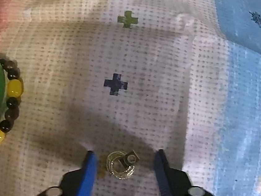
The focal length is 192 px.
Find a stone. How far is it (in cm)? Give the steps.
Pixel: (121, 166)
Edges: (105, 165), (134, 164)
Apparent span = √((134 − 105)² + (165 − 164)²) = 29 px
True span ≈ 1.9 cm
Distance from the camera = focal length × true span / apparent span = 192 × 1.9 / 29 = 12.6 cm
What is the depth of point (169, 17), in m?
0.14
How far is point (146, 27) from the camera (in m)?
0.14
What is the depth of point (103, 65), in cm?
13.5
